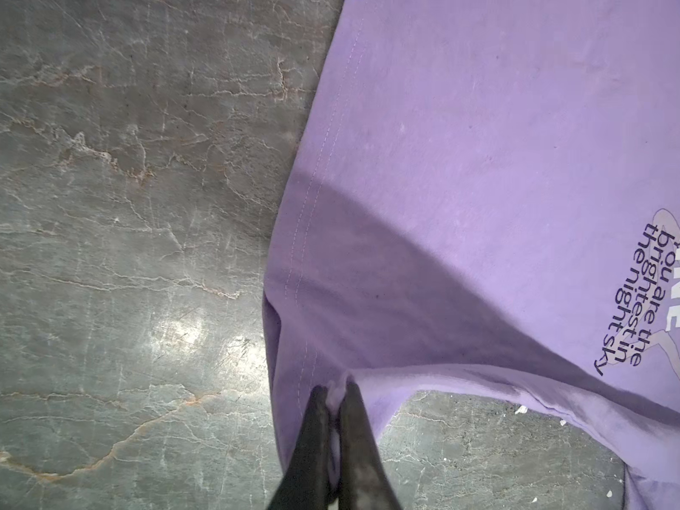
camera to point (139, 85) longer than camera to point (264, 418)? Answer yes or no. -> No
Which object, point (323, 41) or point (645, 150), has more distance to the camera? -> Point (645, 150)
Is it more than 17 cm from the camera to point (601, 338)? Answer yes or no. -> Yes
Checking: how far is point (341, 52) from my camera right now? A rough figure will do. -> About 17 cm
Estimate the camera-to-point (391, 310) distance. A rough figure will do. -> About 20 cm
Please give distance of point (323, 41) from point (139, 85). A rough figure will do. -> About 10 cm
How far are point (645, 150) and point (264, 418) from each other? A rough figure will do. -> About 36 cm
